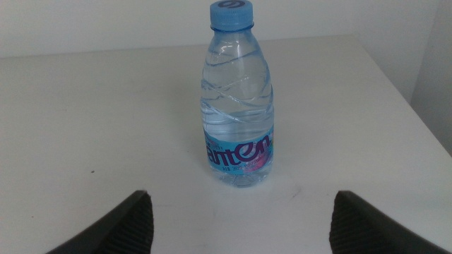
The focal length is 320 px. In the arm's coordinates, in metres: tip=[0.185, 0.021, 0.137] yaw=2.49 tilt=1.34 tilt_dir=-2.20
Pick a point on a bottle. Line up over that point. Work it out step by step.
Bottle: pixel (236, 84)
Spot straight below the gripper: below the image
Offset right in the image ~ -0.001 m
Offset up in the image ~ 0.146 m
Image right, in the arm's axes = (cos(yaw), sin(yaw)) = (cos(2.49), sin(2.49)) = (-0.795, 0.606)
Image up, in the arm's axes = (-sin(yaw), cos(yaw)) = (-0.606, -0.795)
Move = offset right * image right + offset up * image up = -0.001 * (-0.795, 0.606) + 0.146 * (-0.606, -0.795) = (-0.088, -0.117) m
Target = tip + move = (0.185, 0.021) + (-0.088, -0.117) = (0.097, -0.096) m
Distance to move = sqrt((-0.088)**2 + (-0.117)**2) = 0.146 m
Lined up already (within 0.02 m)? 0.146 >= 0.02, so no
